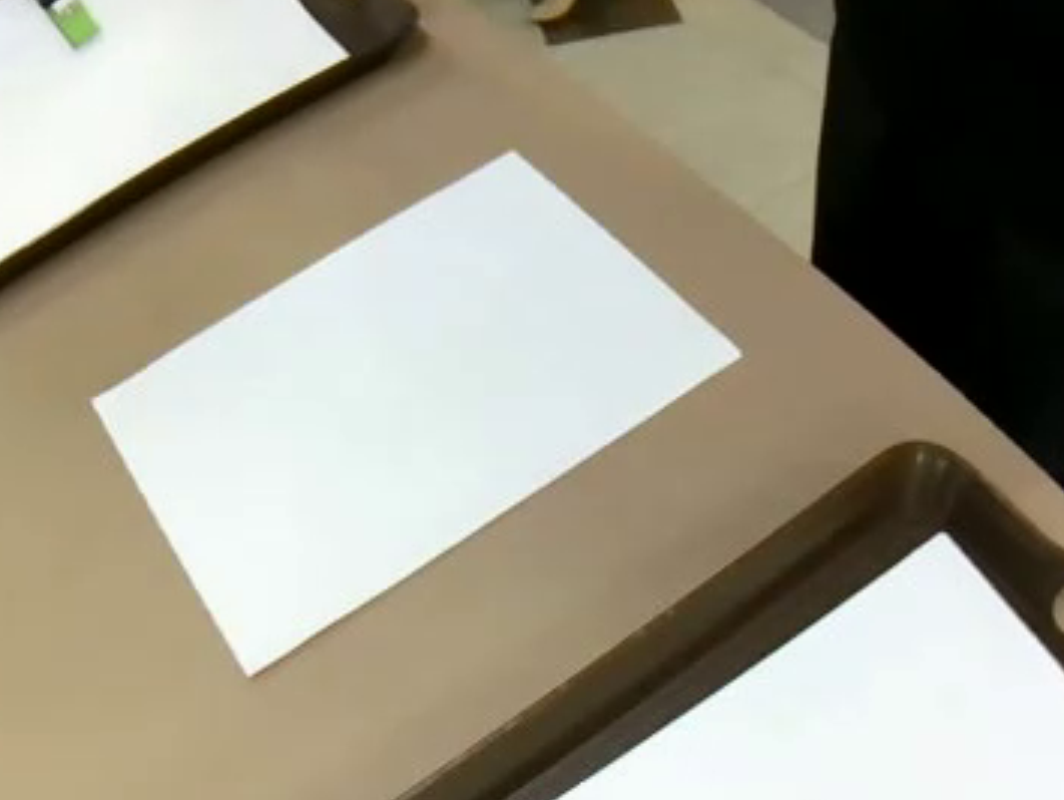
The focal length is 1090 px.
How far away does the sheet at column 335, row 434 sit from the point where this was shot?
22.0 in
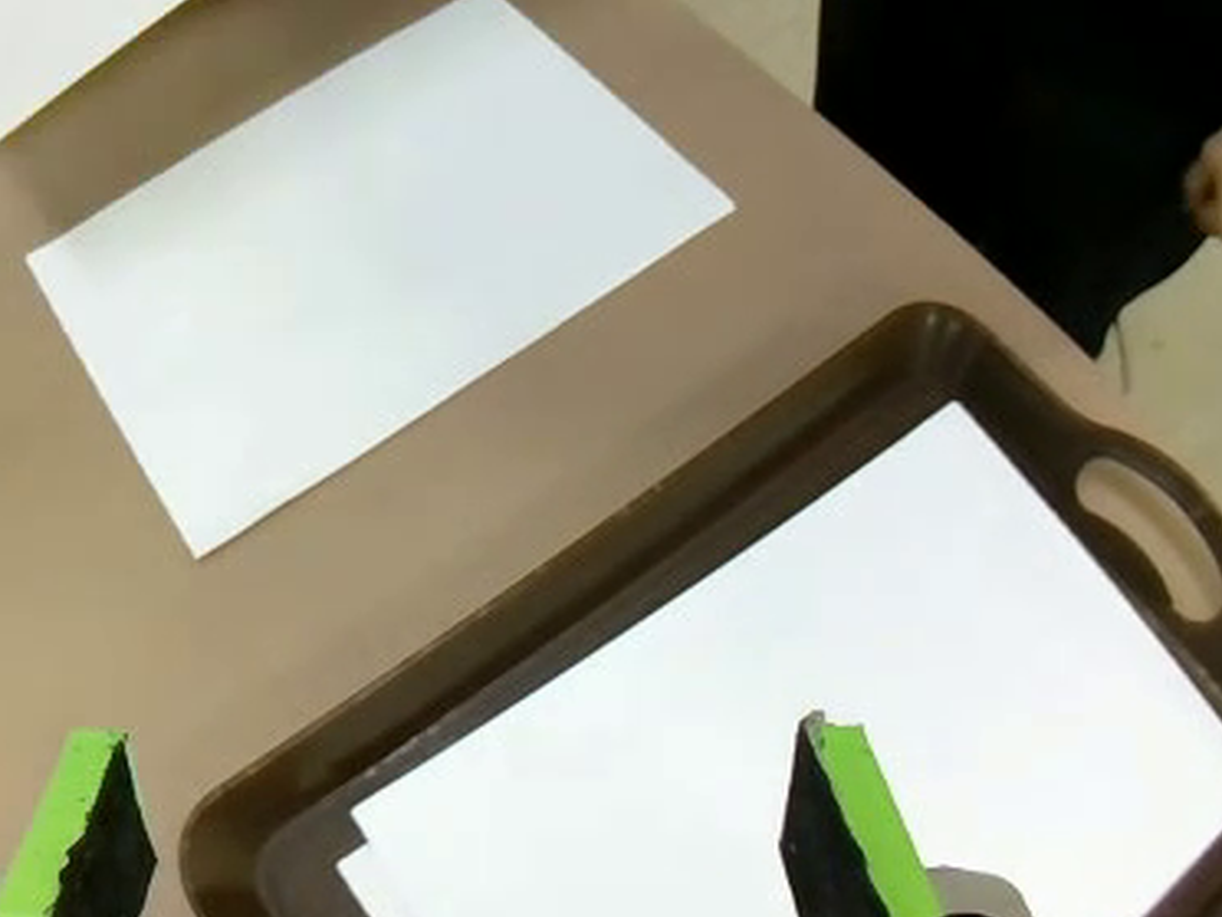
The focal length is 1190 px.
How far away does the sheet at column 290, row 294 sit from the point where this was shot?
22.0 in
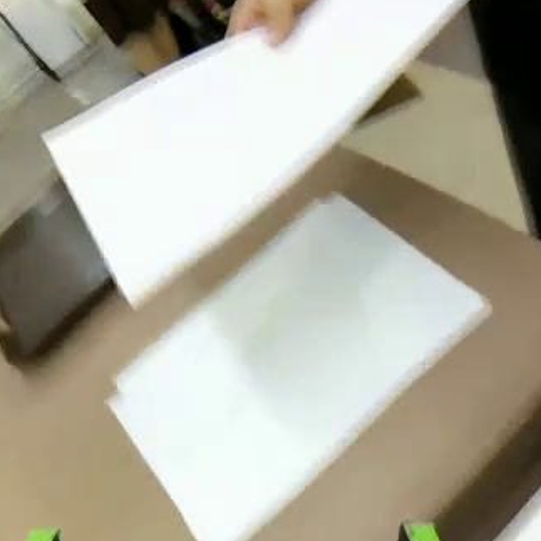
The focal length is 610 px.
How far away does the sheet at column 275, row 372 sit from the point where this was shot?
20.3 in
